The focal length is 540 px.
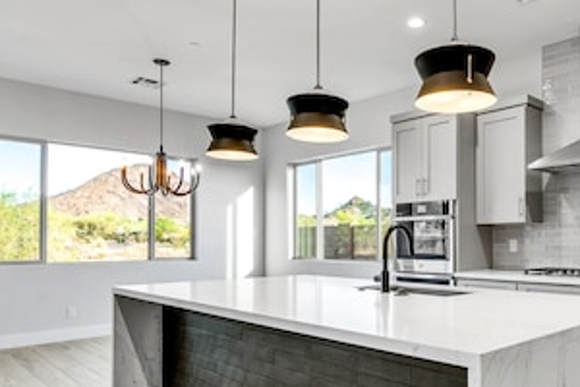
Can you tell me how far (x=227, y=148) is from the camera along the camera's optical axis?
3.38 metres

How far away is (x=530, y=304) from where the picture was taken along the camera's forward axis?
1.97m

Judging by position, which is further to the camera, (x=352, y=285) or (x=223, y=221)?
(x=223, y=221)

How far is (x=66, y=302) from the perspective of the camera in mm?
6475

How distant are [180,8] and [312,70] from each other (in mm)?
1612

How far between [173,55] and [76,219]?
252cm

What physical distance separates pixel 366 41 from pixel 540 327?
11.7 feet

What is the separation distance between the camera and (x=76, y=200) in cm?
677

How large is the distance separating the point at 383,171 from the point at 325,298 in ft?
13.1

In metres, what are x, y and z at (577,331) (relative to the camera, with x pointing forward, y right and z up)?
(1.49, 0.88, -0.43)

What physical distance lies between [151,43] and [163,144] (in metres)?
2.32

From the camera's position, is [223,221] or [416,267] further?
[223,221]

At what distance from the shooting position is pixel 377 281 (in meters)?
2.90

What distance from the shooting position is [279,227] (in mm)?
7836

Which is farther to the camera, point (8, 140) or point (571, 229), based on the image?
point (8, 140)

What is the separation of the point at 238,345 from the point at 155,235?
4777 mm

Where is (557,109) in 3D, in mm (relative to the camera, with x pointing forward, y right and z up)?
(4273, 2272, 718)

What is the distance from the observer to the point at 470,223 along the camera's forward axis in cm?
451

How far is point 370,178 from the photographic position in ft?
21.2

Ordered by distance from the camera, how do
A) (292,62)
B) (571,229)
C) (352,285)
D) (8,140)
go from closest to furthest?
(352,285), (571,229), (292,62), (8,140)

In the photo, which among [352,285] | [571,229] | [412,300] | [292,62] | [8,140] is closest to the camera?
[412,300]

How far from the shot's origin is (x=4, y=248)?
20.6ft

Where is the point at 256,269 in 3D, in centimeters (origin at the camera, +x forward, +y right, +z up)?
(803, -44, -114)
